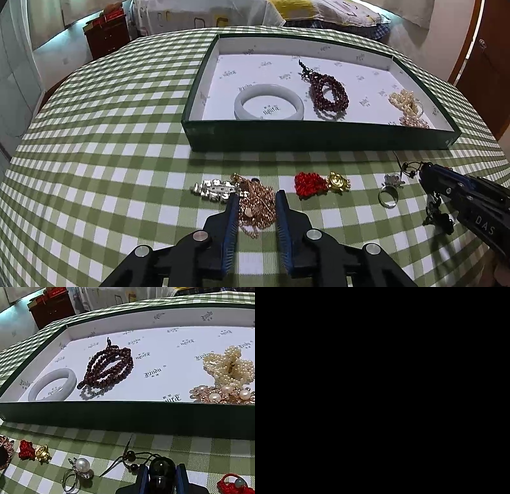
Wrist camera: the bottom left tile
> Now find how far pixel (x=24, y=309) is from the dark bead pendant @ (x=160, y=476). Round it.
Pixel (x=24, y=309) lies at a distance from the dark bead pendant @ (x=160, y=476) of about 270cm.
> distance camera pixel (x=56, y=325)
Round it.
Pixel (x=56, y=325) lies at roughly 54cm from the camera.
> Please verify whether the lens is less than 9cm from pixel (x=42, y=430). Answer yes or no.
No
